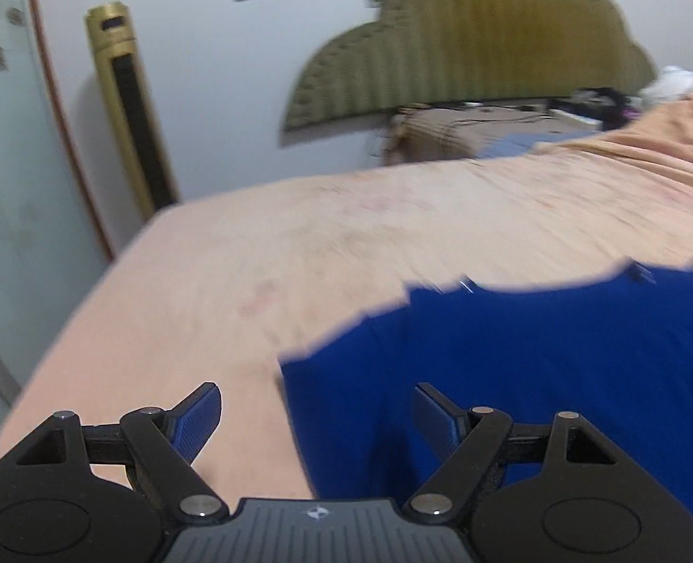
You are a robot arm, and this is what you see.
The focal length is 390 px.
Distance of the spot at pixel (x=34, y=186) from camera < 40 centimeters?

Nope

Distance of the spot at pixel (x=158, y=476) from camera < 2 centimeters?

Nope

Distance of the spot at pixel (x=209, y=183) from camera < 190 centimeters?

Yep

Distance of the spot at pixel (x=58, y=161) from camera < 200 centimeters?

Yep

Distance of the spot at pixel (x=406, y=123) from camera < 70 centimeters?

Nope

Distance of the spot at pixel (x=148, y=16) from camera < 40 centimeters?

Nope

